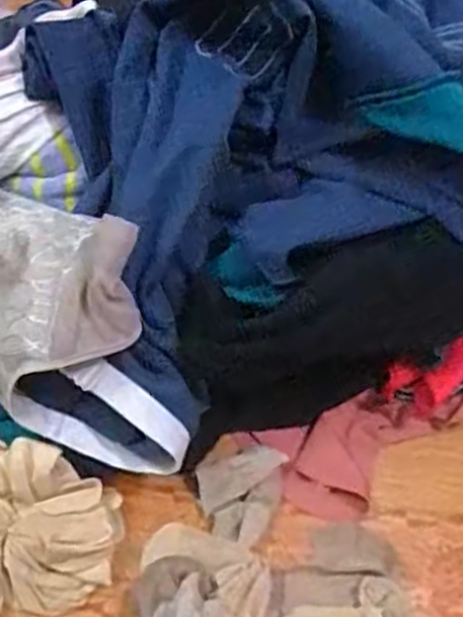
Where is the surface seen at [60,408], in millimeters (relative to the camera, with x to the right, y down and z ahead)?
(-138, 80, 573)

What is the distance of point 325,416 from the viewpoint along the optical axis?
67.7 centimetres

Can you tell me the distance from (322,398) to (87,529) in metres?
0.24

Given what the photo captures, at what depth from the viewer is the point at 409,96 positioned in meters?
0.56

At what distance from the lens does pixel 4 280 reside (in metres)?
0.56

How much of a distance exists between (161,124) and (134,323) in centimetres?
16.0

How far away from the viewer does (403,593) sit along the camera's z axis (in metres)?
0.61

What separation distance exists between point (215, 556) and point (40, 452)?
0.16 meters

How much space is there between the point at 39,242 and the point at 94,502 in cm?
21.3

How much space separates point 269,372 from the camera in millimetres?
626

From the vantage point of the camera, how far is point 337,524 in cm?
63.2

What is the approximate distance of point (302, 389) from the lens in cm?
64.9

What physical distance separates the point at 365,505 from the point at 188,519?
5.84 inches

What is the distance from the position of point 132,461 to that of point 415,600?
0.809 feet

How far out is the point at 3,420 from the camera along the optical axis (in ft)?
2.02

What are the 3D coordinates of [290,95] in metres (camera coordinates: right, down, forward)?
(0.045, -0.170, 0.577)

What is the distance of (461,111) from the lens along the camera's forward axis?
560 mm

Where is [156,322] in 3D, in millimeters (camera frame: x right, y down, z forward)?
(-59, 10, 558)
